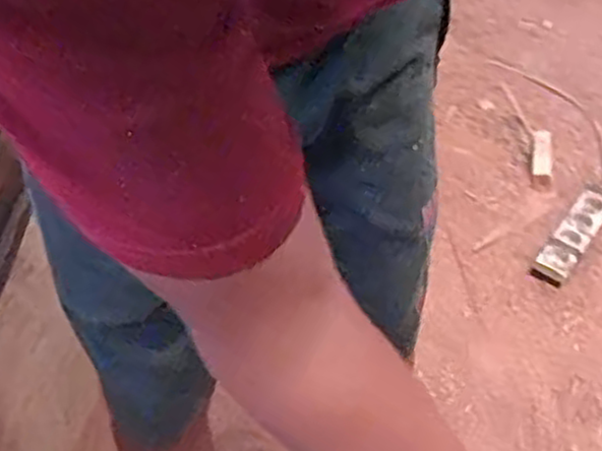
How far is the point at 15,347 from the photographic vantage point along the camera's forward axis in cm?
107.7

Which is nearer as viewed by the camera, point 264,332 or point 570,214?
point 264,332

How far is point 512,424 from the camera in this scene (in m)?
1.239

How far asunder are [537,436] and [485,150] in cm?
70.4

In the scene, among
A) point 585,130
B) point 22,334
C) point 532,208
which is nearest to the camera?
point 22,334

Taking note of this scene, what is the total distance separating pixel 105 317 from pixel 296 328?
1.159 feet

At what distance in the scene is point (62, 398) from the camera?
3.817 ft

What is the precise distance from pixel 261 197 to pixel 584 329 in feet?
3.986

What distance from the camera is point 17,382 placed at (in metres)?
1.078

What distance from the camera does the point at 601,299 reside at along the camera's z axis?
141.2 cm

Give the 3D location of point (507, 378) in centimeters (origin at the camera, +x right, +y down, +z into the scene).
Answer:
(34.8, 25.7, 130.9)

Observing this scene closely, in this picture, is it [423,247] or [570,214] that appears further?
[570,214]

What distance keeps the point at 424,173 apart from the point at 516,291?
2.699 ft

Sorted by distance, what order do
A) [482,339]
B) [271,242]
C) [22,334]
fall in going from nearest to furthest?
[271,242] < [22,334] < [482,339]

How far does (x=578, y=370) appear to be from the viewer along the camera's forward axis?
1301 millimetres

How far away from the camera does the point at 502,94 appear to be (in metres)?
1.848

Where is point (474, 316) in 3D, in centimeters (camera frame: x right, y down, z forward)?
(31.1, 16.3, 139.7)

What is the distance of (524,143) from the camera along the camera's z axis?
1.713 meters

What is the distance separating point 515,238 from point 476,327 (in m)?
0.231

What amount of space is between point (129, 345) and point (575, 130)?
135.2 centimetres

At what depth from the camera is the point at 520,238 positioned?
59.61 inches

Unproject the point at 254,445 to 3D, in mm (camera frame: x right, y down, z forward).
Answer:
(-73, 349, 1228)
